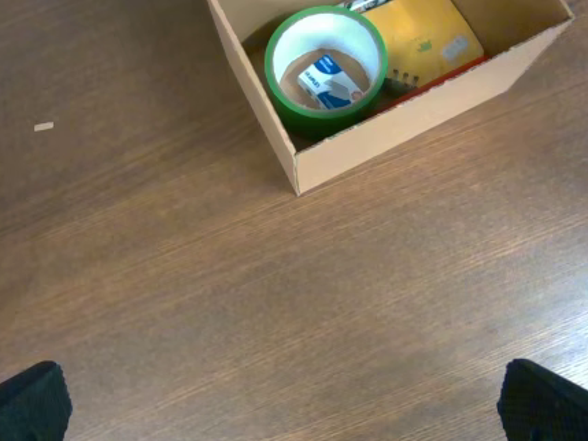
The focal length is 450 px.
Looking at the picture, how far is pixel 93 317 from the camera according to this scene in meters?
0.353

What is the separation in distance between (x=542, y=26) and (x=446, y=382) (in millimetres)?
257

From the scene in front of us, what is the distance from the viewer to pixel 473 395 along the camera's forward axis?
330mm

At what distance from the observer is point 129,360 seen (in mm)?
346

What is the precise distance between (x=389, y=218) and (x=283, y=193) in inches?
3.46

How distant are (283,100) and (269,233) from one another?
0.340 feet

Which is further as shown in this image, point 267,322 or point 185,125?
point 185,125

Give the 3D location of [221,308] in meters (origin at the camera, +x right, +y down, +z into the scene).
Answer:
(-0.057, 0.070, 0.350)

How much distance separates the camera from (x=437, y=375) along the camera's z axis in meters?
0.334

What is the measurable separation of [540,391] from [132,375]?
32.7 centimetres

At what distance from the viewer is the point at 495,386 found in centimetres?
33.0

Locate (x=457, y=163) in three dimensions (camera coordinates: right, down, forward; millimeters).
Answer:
(131, -46, 360)

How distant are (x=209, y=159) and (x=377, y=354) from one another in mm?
206

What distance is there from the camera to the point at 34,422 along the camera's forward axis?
0.268 ft

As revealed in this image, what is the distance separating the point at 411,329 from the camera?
0.340 m

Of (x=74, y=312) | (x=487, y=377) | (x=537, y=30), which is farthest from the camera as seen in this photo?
(x=74, y=312)

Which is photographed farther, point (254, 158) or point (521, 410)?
point (254, 158)

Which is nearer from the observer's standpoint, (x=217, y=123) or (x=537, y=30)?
(x=537, y=30)

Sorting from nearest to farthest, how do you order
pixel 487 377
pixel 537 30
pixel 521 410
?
pixel 521 410 → pixel 537 30 → pixel 487 377

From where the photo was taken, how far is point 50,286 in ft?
1.178

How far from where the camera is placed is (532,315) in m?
0.337

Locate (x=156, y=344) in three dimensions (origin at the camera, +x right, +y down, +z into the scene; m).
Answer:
(-0.108, 0.098, 0.348)

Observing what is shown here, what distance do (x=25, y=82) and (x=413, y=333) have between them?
1.291 ft
